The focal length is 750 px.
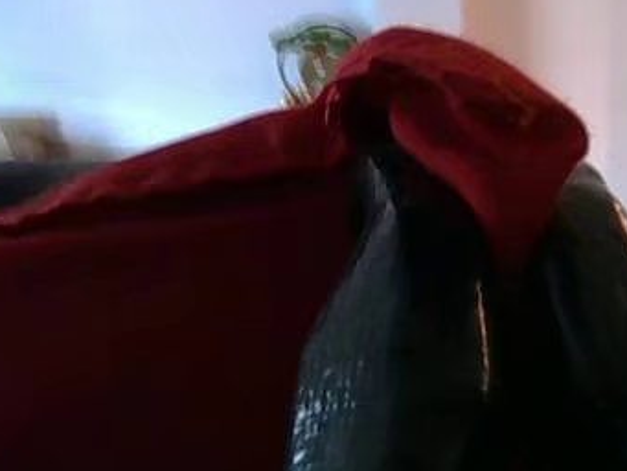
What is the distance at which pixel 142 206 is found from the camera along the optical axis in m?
0.106

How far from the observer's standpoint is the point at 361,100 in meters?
0.081

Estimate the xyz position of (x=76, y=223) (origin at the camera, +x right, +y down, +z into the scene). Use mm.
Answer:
(-33, -2, 108)

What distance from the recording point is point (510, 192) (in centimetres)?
6.5

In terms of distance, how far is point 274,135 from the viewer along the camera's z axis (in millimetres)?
101

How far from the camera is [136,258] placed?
0.104m

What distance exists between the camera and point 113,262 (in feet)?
0.344

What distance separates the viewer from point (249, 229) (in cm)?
10.1

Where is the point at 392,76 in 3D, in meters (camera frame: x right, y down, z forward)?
(0.008, -0.017, 0.077)

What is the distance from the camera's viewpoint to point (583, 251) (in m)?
0.061

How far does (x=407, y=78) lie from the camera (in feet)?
0.246

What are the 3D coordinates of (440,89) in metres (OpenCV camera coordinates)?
(0.012, -0.014, 0.071)
